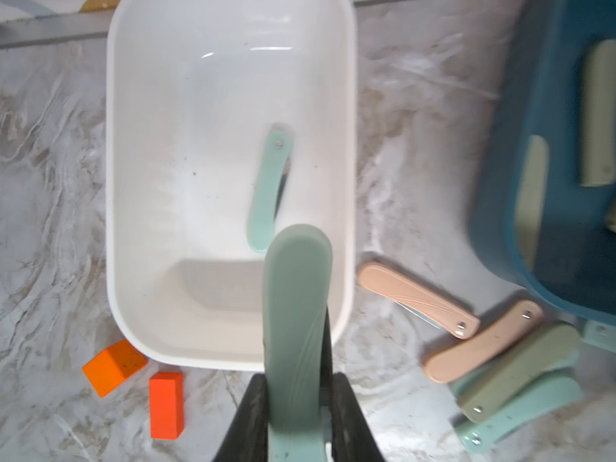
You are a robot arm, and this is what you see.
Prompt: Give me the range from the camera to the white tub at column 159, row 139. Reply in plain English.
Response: That's 21.7 cm.

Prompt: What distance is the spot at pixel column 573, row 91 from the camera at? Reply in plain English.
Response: 20.9 cm, roughly.

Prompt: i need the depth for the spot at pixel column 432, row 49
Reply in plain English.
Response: It's roughly 22.2 cm from the lens.

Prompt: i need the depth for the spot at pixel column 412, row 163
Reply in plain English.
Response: Roughly 22.1 cm from the viewpoint.

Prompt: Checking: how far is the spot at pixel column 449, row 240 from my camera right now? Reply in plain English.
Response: Depth: 21.7 cm.

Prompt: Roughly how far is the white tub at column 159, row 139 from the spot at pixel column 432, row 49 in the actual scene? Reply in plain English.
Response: Close to 23.7 cm.

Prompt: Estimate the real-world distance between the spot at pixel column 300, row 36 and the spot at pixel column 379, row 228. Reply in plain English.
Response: I'd say 17.1 cm.

